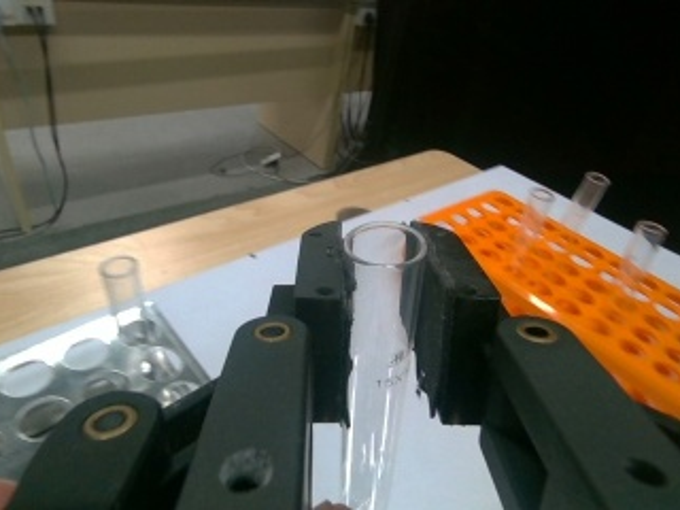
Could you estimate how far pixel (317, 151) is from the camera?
78.9 in
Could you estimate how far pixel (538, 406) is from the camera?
2.4 in
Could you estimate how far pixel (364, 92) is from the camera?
73.9 in
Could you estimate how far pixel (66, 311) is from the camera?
13.4 in
